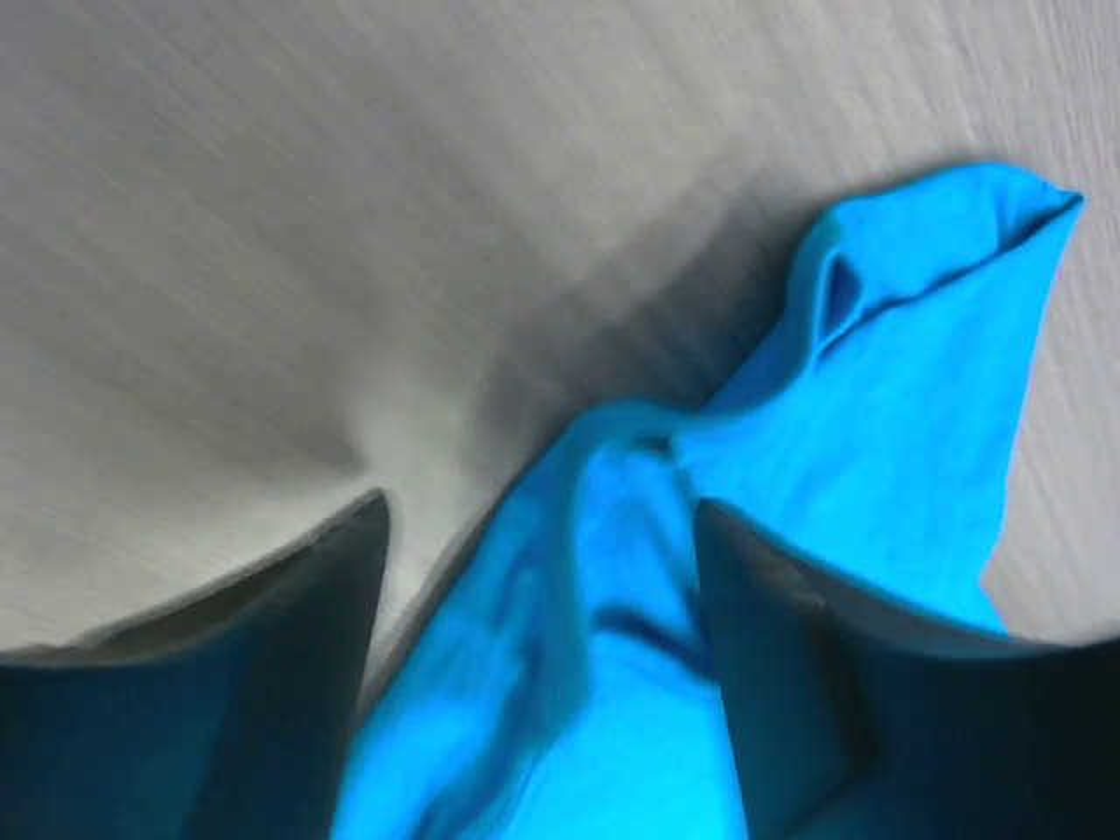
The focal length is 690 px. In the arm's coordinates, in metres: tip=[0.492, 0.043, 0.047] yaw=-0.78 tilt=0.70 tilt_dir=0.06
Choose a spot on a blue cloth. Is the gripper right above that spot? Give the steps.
Blue cloth: pixel (623, 735)
Going straight down, the gripper lands at: (490, 458)
Offset right in the image ≈ 0.047 m
Offset up in the image ≈ -0.119 m
Image right, in the arm's axes = (cos(yaw), sin(yaw)) = (cos(-0.78), sin(-0.78)) = (0.711, -0.703)
Image up, in the arm's axes = (-sin(yaw), cos(yaw)) = (0.703, 0.711)
Move = offset right * image right + offset up * image up = 0.047 * (0.711, -0.703) + (-0.119) * (0.703, 0.711) = (-0.050, -0.118) m
Goal = tip + move = (0.492, 0.043) + (-0.050, -0.118) = (0.442, -0.075) m
Length of the move = sqrt((-0.050)^2 + (-0.118)^2) = 0.128 m
Lined up (within 0.02 m)? 0.128 >= 0.02, so no
